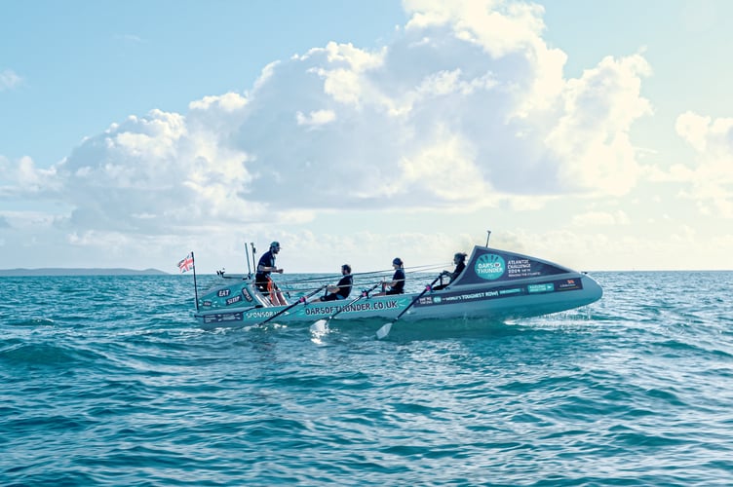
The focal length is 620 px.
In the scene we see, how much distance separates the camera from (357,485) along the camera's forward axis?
673cm

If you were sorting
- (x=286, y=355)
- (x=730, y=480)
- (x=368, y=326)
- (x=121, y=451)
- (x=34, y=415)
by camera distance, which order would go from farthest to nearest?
1. (x=368, y=326)
2. (x=286, y=355)
3. (x=34, y=415)
4. (x=121, y=451)
5. (x=730, y=480)

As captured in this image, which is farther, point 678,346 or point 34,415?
point 678,346

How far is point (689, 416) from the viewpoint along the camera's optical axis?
9.37 meters

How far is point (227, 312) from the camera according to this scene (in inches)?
792

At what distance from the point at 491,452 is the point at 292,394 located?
4238 millimetres

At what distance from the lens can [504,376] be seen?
12.2m

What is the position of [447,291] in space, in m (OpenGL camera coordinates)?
(2.41, -1.43, -18.48)

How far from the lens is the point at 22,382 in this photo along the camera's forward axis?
40.0 feet

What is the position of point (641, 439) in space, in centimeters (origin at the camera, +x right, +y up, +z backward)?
(360, -257, -816)

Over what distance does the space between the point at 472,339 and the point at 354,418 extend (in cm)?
807

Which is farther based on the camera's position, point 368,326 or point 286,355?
point 368,326

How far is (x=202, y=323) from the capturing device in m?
20.5

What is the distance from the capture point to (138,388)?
1173cm

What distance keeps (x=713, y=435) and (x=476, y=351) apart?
23.2 ft

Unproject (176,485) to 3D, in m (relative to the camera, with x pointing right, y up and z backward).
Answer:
(-2.05, -2.62, -6.74)

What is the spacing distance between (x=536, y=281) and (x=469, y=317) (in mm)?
2204

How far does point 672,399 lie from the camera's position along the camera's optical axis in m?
10.3

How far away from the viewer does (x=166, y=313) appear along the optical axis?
29.3 metres

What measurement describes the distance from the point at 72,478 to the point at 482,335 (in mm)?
12391

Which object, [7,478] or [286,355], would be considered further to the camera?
[286,355]

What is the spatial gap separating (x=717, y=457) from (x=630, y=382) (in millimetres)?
4076

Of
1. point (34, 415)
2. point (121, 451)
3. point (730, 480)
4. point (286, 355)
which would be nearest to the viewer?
point (730, 480)
